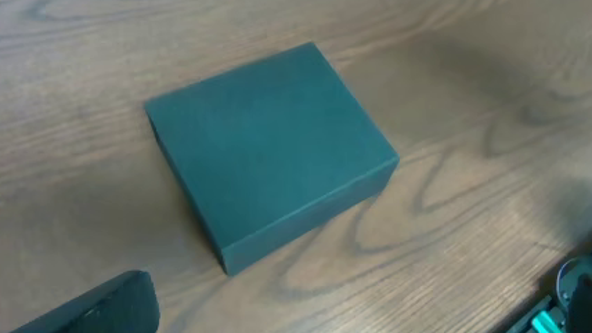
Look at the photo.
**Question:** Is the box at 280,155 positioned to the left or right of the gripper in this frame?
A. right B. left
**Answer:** B

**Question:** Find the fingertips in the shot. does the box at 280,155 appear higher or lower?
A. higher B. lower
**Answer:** A

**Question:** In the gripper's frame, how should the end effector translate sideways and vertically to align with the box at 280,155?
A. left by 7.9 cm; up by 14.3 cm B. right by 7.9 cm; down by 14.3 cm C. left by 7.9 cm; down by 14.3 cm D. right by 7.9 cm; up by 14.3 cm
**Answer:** C

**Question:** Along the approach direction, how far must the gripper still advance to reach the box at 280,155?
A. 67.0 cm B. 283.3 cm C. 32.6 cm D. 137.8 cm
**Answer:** C

